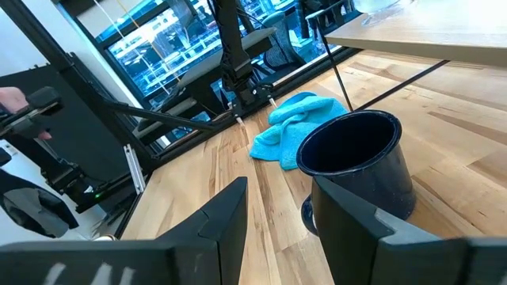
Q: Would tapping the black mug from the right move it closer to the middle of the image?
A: yes
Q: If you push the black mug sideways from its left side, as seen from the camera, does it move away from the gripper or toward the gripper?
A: away from the gripper
